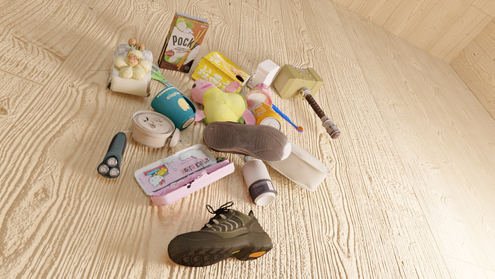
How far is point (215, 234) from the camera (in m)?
0.709
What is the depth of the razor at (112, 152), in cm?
80.4
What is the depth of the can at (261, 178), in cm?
93.8
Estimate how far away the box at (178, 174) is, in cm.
83.0
